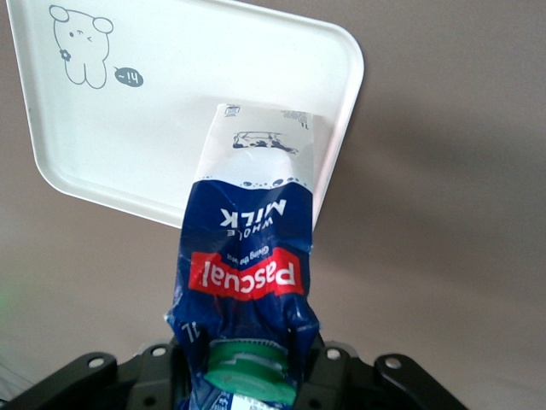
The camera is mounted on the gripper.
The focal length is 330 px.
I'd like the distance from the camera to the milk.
14.1 cm
